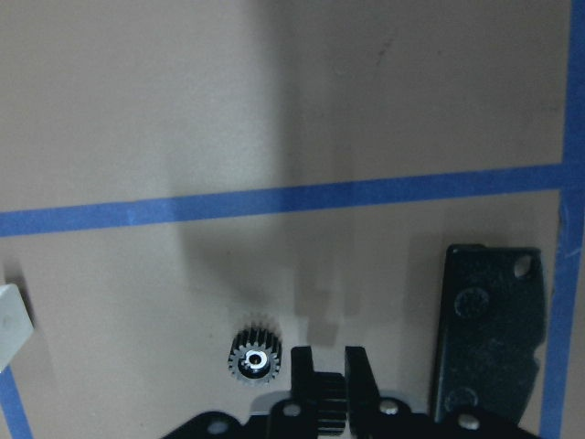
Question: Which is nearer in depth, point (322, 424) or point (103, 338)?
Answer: point (322, 424)

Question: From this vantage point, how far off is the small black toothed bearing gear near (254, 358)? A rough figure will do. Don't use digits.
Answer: seven inches

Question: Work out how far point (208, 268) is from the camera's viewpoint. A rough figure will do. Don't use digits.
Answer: seven inches

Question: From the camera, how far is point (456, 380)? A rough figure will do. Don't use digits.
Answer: seven inches

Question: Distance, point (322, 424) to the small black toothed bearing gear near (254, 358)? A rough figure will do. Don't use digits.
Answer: two inches

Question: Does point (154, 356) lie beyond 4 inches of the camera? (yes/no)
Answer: yes

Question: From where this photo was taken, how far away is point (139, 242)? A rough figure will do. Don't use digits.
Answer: seven inches

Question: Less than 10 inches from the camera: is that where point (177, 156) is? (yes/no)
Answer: yes

